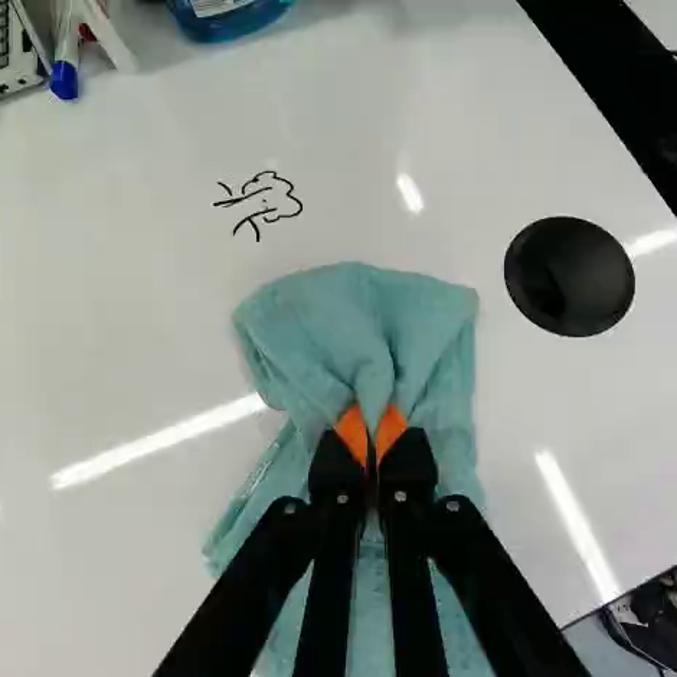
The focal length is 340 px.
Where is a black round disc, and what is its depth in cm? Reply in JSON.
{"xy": [568, 278], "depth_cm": 23.8}
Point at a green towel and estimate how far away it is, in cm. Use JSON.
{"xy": [357, 324], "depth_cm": 19.8}
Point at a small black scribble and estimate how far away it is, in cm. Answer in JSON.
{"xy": [262, 202], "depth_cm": 25.5}
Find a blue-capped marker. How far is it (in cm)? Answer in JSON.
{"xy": [66, 56], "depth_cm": 27.3}
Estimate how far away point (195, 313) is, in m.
0.235
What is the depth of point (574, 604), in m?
0.191
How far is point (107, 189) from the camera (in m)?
0.257
